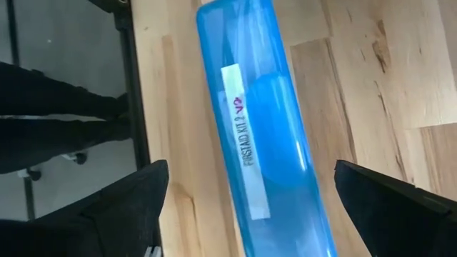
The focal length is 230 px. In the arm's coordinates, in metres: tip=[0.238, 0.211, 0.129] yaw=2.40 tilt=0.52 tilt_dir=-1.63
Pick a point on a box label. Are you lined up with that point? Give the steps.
Box label: at (246, 150)
Going straight down, the gripper lands at: (255, 168)
Offset right in the image ~ -0.004 m
Offset up in the image ~ 0.009 m
Image right, in the arm's axes = (cos(yaw), sin(yaw)) = (cos(2.40), sin(2.40)) = (-0.737, 0.675)
Image up, in the arm's axes = (-sin(yaw), cos(yaw)) = (-0.675, -0.737)
Move = offset right * image right + offset up * image up = -0.004 * (-0.737, 0.675) + 0.009 * (-0.675, -0.737) = (-0.003, -0.009) m
Goal = tip + move = (0.238, 0.211) + (-0.003, -0.009) = (0.235, 0.202) m
Length of the move = sqrt((-0.003)**2 + (-0.009)**2) = 0.009 m
Lined up (within 0.02 m)? 0.009 < 0.02, so yes
